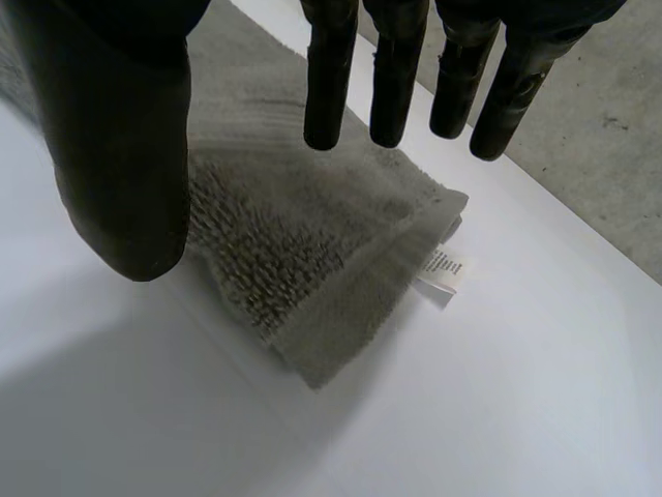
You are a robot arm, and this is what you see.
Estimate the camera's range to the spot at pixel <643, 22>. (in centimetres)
Depth: 45.4 centimetres.

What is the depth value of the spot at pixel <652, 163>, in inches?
It's about 19.2 inches away.

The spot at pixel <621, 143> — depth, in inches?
19.6 inches, roughly.

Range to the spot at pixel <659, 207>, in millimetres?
497 millimetres from the camera.

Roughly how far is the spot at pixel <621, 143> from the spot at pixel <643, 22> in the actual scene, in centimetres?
Roughly 13.2 centimetres.

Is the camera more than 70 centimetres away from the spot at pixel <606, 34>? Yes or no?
no

